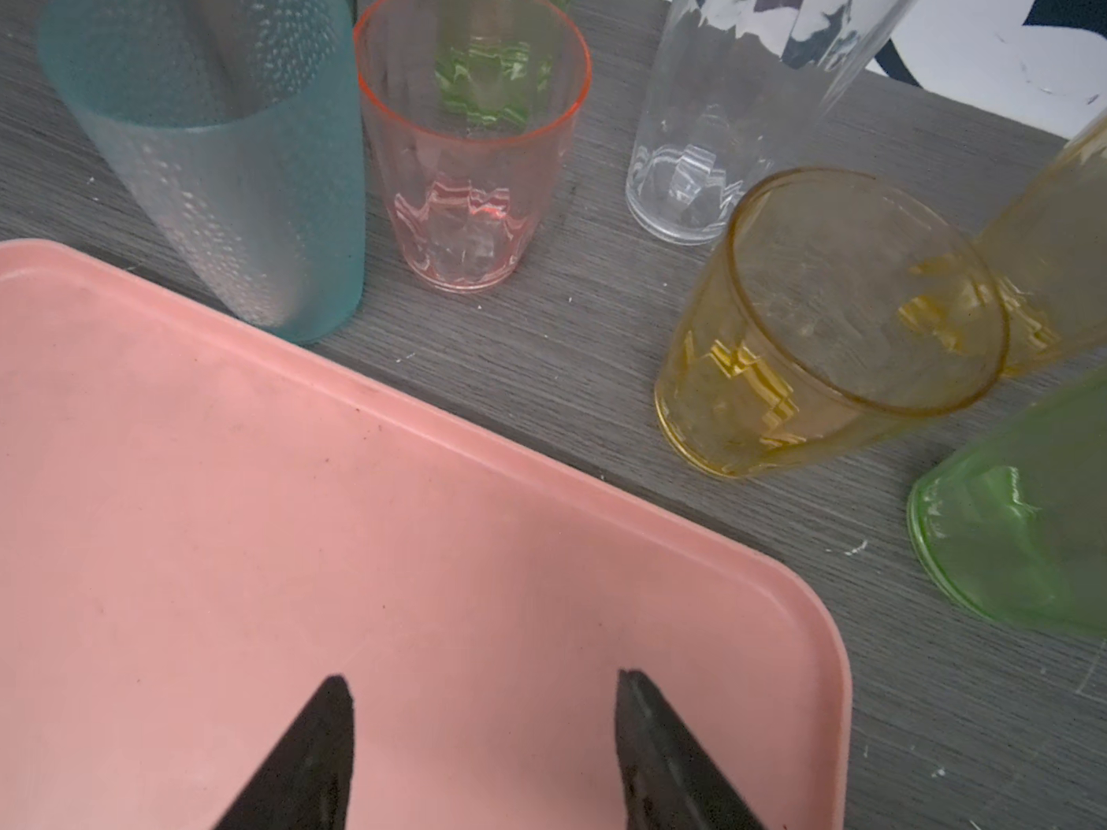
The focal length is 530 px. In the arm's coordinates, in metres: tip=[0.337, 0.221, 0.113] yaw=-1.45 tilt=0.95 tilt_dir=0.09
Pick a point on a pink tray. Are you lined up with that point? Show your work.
Pink tray: pixel (108, 518)
Where the gripper would land if lowered straight down: (472, 692)
Gap right in the image: about -0.135 m
Gap up in the image: about 0.054 m
Image right, in the arm's axes = (cos(yaw), sin(yaw)) = (cos(-1.45), sin(-1.45)) = (0.121, -0.993)
Image up, in the arm's axes = (-sin(yaw), cos(yaw)) = (0.993, 0.121)
Move = gap right * image right + gap up * image up = -0.135 * (0.121, -0.993) + 0.054 * (0.993, 0.121) = (0.037, 0.141) m
Goal = tip + move = (0.337, 0.221) + (0.037, 0.141) = (0.374, 0.362) m
Length of the move = sqrt(0.037^2 + 0.141^2) = 0.146 m
Lined up (within 0.02 m)? 0.146 >= 0.02, so no
